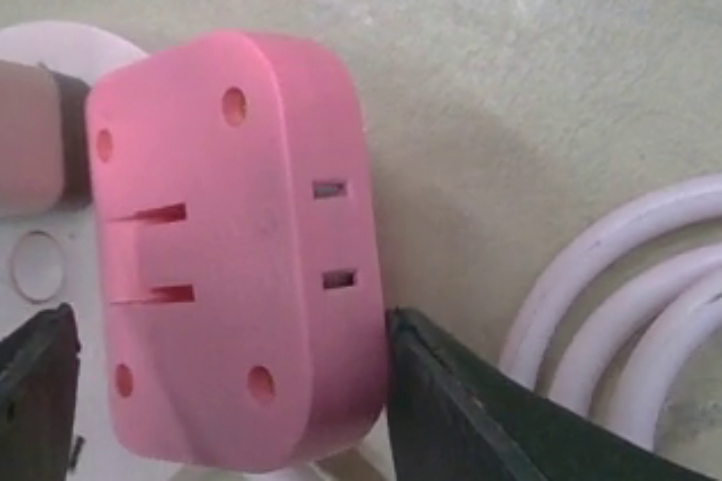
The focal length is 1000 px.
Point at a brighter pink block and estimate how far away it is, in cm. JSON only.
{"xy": [228, 136], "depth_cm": 14.8}
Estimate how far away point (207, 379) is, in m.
0.15
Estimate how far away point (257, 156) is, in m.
0.14
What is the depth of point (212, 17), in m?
0.22
